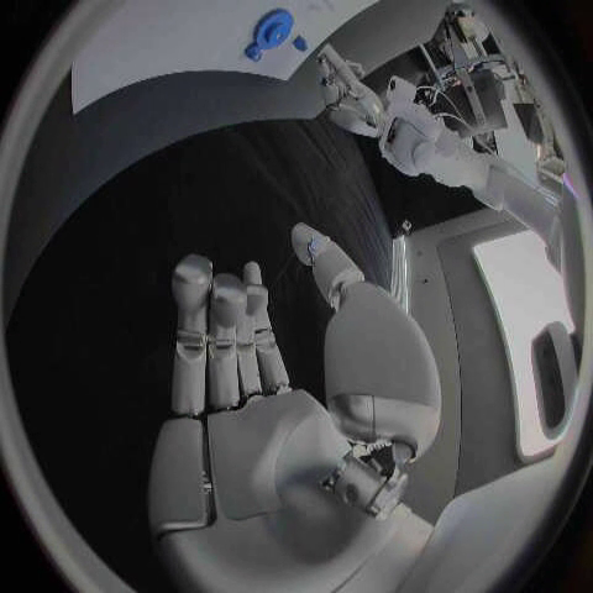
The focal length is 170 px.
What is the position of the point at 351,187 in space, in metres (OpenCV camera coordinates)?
(0.709, -1.021, 1.723)

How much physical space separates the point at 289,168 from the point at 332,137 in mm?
1152

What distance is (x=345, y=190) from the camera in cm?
156.1

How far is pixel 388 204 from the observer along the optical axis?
2856 millimetres

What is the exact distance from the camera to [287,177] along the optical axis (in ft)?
2.914

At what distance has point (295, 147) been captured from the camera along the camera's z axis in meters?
1.000

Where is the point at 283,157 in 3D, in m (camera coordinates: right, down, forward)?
(-0.044, -0.678, 0.888)

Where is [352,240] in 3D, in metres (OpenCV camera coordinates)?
(0.606, -0.439, 1.536)

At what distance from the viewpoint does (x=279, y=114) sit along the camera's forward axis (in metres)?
0.385

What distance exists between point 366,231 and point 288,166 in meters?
1.396

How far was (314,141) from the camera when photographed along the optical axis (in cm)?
121.2

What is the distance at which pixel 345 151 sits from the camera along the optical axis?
69.97 inches

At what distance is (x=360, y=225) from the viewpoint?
5.815 feet

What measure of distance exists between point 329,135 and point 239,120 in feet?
5.592

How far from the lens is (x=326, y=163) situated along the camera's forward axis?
1324 millimetres
